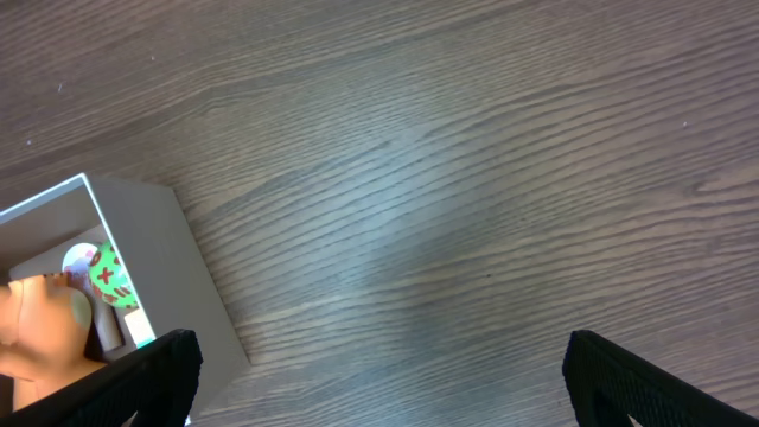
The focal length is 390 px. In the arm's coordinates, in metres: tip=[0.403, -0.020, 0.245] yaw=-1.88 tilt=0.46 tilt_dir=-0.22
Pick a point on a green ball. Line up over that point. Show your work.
Green ball: pixel (112, 285)
Where the gripper would land: (389, 260)
Gap right in the picture ~ -0.215 m
Gap up in the picture ~ -0.017 m
Picture right, in the arm's axes = (cos(yaw), sin(yaw)) = (cos(-1.88), sin(-1.88)) = (-0.304, -0.953)
Picture up, in the arm's axes = (-sin(yaw), cos(yaw)) = (0.953, -0.304)
Move = gap right * picture right + gap up * picture up = -0.215 * (-0.304, -0.953) + (-0.017) * (0.953, -0.304) = (0.049, 0.210) m
New position = tip + move = (0.403, -0.020) + (0.049, 0.210) = (0.452, 0.190) m
Length of the move = sqrt(0.049**2 + 0.210**2) = 0.216 m
Lined up to begin with (within 0.02 m)? 0.216 >= 0.02, so no
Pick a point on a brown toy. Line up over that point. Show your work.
Brown toy: pixel (45, 310)
Where the gripper would land: (389, 260)
Gap right in the picture ~ -0.273 m
Gap up in the picture ~ -0.039 m
Picture right, in the arm's axes = (cos(yaw), sin(yaw)) = (cos(-1.88), sin(-1.88)) = (-0.304, -0.953)
Picture up, in the arm's axes = (-sin(yaw), cos(yaw)) = (0.953, -0.304)
Move = gap right * picture right + gap up * picture up = -0.273 * (-0.304, -0.953) + (-0.039) * (0.953, -0.304) = (0.046, 0.272) m
New position = tip + move = (0.403, -0.020) + (0.046, 0.272) = (0.449, 0.252) m
Length of the move = sqrt(0.046**2 + 0.272**2) = 0.276 m
Lined up to begin with (within 0.02 m)? 0.276 >= 0.02, so no
